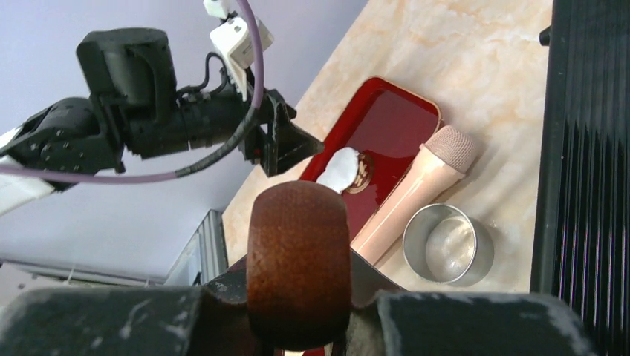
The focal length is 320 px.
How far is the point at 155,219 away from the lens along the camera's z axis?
77.0cm

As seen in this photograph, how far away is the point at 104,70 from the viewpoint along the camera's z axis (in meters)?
0.27

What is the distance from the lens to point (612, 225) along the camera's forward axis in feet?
0.55

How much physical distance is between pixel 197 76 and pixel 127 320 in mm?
646

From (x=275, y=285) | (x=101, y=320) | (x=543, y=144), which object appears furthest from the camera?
(x=543, y=144)

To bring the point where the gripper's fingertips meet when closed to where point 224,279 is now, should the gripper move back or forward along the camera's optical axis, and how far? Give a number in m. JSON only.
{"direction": "back", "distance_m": 0.069}

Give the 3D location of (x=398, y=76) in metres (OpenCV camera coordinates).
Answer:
(0.112, -0.140, 0.431)

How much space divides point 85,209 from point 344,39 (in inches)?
25.70

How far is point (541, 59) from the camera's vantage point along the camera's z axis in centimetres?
28.9

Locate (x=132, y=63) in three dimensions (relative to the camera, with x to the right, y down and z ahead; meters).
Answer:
(-0.153, -0.098, 0.267)

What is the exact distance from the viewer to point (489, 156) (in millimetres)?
298

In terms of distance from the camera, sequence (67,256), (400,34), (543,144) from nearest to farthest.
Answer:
(543,144)
(400,34)
(67,256)

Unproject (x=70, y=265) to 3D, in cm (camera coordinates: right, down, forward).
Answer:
(-59.7, 20.9, 77.2)

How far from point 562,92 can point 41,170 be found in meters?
0.42

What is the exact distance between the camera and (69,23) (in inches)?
19.74

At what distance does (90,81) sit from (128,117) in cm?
4.0

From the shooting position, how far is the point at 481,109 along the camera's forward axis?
320 millimetres

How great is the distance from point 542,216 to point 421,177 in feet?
0.38

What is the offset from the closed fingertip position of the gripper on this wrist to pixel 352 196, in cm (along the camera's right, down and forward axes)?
(5.3, 0.1, 27.2)

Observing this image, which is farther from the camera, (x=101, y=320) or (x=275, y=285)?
(x=275, y=285)

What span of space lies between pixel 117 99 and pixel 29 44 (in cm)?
37.9

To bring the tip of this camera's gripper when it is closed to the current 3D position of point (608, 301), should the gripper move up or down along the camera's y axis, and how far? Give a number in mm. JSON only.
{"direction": "down", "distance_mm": 40}

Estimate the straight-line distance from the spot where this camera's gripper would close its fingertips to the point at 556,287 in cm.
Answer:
14.6

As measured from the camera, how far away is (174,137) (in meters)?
0.32

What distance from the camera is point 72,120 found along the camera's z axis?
287 mm

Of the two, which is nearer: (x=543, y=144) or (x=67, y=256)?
(x=543, y=144)

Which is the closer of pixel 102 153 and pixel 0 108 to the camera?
pixel 102 153
